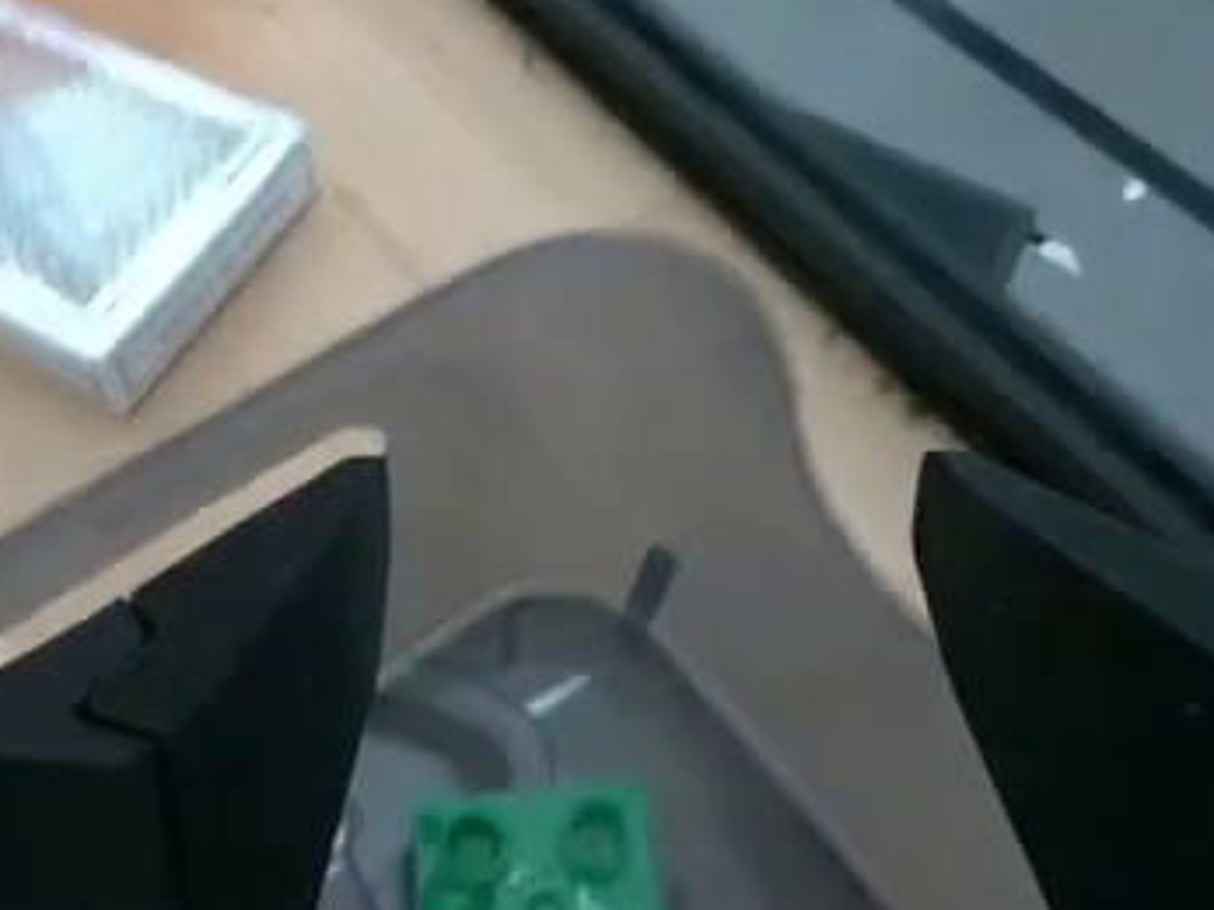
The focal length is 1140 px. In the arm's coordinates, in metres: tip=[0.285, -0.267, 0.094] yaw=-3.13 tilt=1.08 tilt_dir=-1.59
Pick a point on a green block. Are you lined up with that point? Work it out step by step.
Green block: at (533, 855)
Spot straight below the gripper: (574, 790)
Error right in the picture ≈ -0.007 m
Error up in the picture ≈ -0.015 m
Picture right, in the arm's axes = (cos(yaw), sin(yaw)) = (cos(-3.13), sin(-3.13)) = (-1.000, -0.012)
Picture up, in the arm's axes = (-sin(yaw), cos(yaw)) = (0.012, -1.000)
Move = error right × picture right + error up × picture up = -0.007 × (-1.000, -0.012) + (-0.015) × (0.012, -1.000) = (0.007, 0.015) m
New position = tip + move = (0.285, -0.267) + (0.007, 0.015) = (0.292, -0.252) m
Length of the move = √(0.007² + 0.015²) = 0.017 m
Lined up (within 0.02 m)? 0.017 < 0.02, so yes
